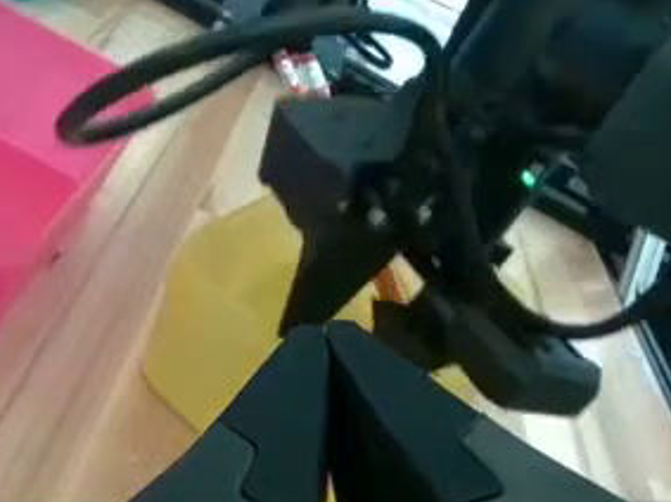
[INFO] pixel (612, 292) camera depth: 713 millimetres
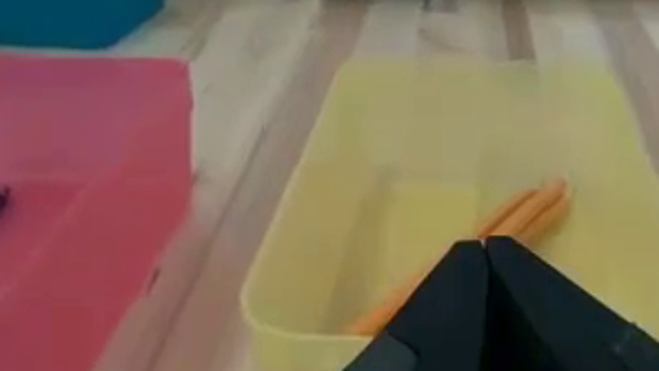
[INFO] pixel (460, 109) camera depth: 352 millimetres
